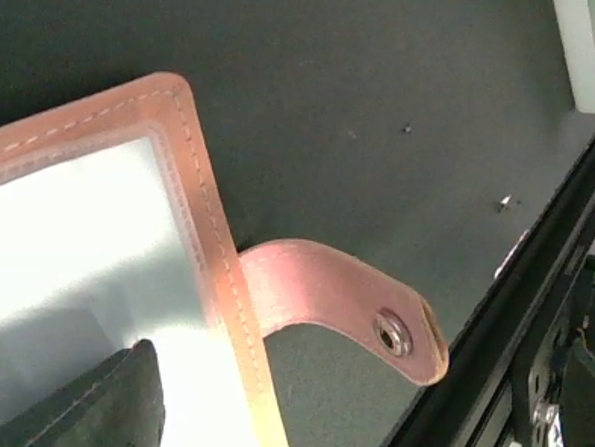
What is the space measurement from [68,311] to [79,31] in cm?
4.4

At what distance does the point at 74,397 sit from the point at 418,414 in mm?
178

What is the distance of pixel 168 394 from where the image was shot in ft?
0.386

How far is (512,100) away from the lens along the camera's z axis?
240mm

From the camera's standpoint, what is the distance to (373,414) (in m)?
0.185

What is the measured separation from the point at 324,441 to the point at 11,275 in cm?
10.4

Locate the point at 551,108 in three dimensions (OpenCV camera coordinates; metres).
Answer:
(0.128, -0.058, 0.285)

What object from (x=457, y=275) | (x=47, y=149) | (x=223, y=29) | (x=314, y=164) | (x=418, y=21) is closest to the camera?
(x=47, y=149)

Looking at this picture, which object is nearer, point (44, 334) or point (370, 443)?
point (44, 334)

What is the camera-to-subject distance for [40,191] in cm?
9.0

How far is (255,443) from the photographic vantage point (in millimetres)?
139

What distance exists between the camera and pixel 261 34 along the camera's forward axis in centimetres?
12.3

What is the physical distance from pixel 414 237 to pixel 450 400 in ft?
0.313

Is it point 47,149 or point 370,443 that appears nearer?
point 47,149

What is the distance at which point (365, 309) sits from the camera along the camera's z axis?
11.9 cm

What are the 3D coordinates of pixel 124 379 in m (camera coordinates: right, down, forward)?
(-0.024, 0.021, 0.086)

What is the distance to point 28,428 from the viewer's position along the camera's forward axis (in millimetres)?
71

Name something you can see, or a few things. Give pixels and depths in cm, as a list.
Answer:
- card holder [199,203]: 11.3 cm
